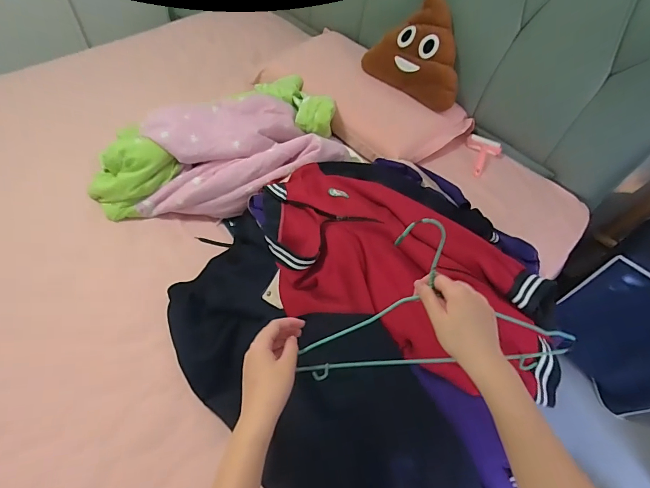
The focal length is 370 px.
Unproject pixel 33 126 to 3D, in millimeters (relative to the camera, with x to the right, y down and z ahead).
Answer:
(-1008, -407, 1296)

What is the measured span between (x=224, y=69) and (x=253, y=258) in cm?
103.2

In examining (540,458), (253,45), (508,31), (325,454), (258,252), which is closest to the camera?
(540,458)

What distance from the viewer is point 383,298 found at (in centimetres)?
64.1

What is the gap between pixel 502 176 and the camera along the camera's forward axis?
1.207 meters

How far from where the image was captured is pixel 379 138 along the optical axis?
1.241 meters

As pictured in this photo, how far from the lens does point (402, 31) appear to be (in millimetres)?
1216

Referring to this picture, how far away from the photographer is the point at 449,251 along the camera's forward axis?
0.767 metres

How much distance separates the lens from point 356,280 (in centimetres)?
66.9

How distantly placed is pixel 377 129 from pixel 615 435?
4.440ft

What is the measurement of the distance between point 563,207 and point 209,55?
1.433 m

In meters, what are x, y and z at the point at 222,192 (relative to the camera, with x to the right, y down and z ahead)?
(-0.266, -0.134, 0.972)

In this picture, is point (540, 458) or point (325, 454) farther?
point (325, 454)

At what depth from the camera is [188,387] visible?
2.469 ft

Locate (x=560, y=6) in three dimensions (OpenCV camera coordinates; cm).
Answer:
(63.8, -64.3, 101.6)

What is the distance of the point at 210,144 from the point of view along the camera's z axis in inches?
39.69

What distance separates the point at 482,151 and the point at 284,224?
2.652 feet

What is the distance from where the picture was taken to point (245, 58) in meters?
1.570

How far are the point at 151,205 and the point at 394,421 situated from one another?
0.793 metres

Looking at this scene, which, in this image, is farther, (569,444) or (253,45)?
(253,45)

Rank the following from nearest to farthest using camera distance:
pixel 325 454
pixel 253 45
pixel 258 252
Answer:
pixel 325 454 < pixel 258 252 < pixel 253 45

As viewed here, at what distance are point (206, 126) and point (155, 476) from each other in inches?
32.25

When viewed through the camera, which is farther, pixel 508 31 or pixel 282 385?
pixel 508 31
